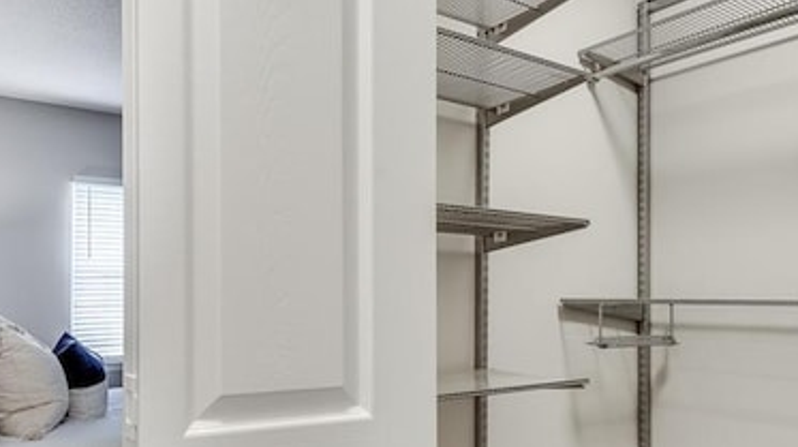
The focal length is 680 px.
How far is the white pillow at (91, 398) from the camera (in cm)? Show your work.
Endpoints: (68, 401), (108, 401)
Actual size ≈ 19.0 cm
Size in the image = 108 − 68 = 40 px
Depth = focal length × actual size / size in the image = 680 × 19.0 / 40 = 323.0 cm
